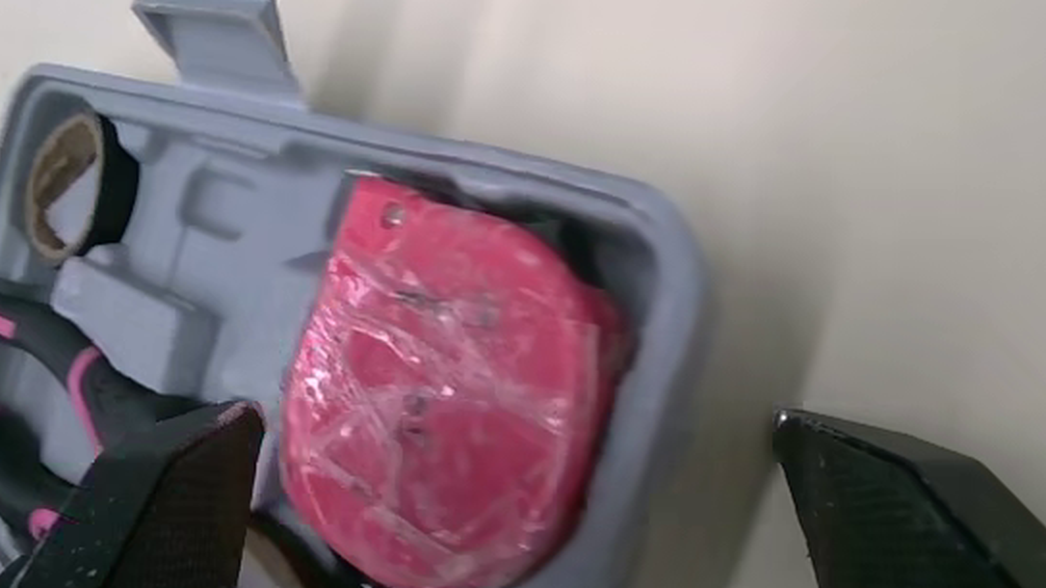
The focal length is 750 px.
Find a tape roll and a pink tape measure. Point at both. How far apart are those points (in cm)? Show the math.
Tape roll: pixel (78, 178), depth ≈ 19.4 cm
Pink tape measure: pixel (445, 409), depth ≈ 11.0 cm
Offset in the image plane ≈ 11.4 cm
Depth offset = 19.4 − 11.0 = 8.4 cm
Straight-line distance = √(offset in the image plane² + depth offset²) = √(11.4² + 8.4²) = 14.2 cm
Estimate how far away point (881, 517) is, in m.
0.076
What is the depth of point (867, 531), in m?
0.078
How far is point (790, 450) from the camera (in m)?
0.098
